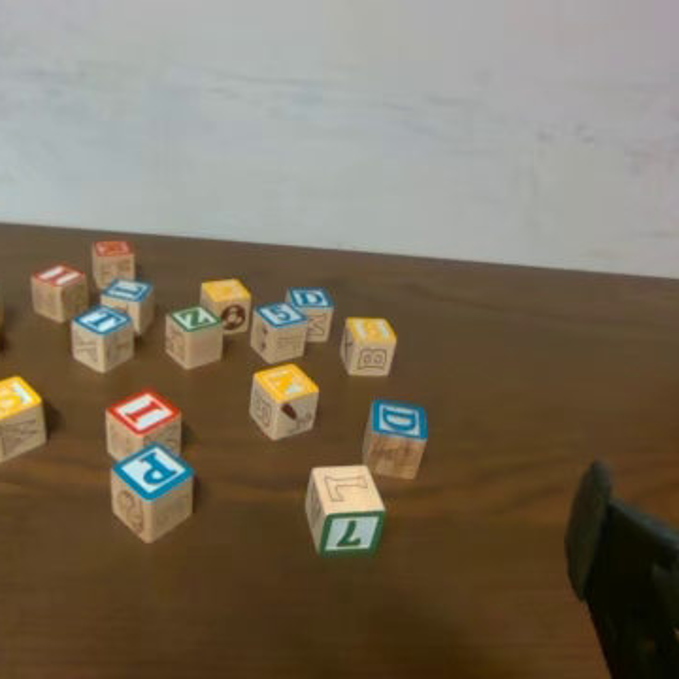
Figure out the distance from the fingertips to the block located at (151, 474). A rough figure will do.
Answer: 21 centimetres
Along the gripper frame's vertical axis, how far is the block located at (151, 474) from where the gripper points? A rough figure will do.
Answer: 11 centimetres down
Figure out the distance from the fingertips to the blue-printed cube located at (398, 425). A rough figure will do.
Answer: 26 centimetres
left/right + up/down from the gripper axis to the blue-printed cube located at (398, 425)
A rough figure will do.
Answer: 8 centimetres right and 12 centimetres down
